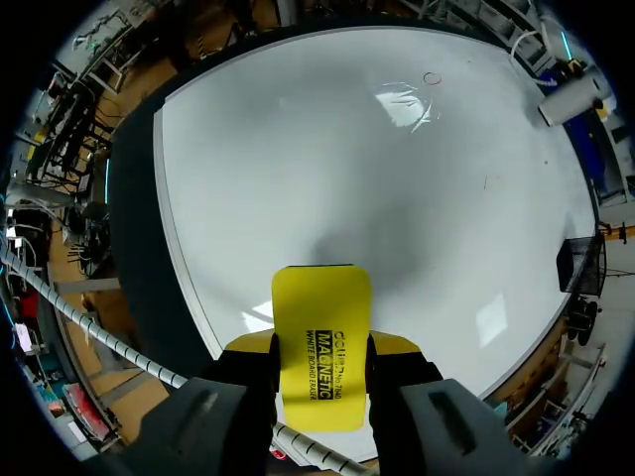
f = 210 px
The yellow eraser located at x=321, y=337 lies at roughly 4 inches from the camera.
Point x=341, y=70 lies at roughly 7 inches from the camera.
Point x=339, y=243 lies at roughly 7 inches from the camera.
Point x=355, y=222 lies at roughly 7 inches from the camera.
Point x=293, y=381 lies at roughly 3 inches from the camera.
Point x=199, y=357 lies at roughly 7 inches from the camera.
